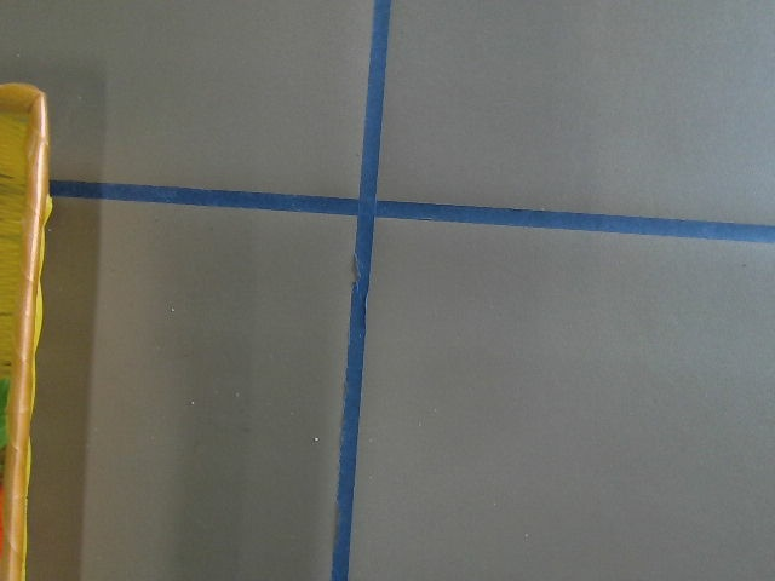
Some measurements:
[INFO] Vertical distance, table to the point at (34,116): 6.3 centimetres.
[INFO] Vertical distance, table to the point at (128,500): 0.0 centimetres.
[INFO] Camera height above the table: 33.6 centimetres.
